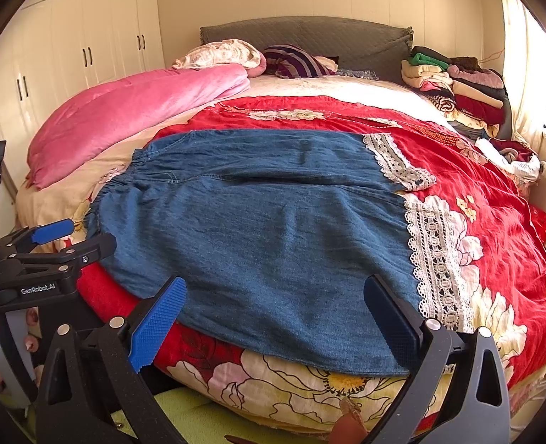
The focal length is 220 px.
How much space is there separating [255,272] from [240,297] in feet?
0.096

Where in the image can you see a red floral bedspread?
(485, 189)

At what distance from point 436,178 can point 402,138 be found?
0.166m

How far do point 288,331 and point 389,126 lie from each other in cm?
51.0

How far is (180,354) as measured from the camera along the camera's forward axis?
15.9 centimetres

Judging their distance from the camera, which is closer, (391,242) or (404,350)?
(404,350)

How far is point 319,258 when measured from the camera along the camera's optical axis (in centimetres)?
19.9

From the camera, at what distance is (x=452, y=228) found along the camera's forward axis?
0.211 m

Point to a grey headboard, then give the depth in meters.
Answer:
(308, 37), 1.477 meters

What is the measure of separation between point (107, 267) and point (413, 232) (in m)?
0.353

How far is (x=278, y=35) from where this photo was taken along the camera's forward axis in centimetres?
153.2

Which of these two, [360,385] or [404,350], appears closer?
[404,350]

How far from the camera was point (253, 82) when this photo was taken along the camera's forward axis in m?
1.164

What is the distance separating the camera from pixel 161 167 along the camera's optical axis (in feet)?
1.073

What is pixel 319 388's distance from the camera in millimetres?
132

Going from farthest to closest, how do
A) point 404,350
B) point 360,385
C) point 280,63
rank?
point 280,63 > point 360,385 > point 404,350

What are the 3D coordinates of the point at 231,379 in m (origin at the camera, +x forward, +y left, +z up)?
(0.146, 0.034, -0.132)

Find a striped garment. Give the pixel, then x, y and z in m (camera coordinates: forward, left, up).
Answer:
(294, 62), at (1.255, -0.158, 1.136)

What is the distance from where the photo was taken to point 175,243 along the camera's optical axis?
0.703 ft

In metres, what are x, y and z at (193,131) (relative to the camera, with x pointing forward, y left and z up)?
(0.387, 0.158, 0.179)
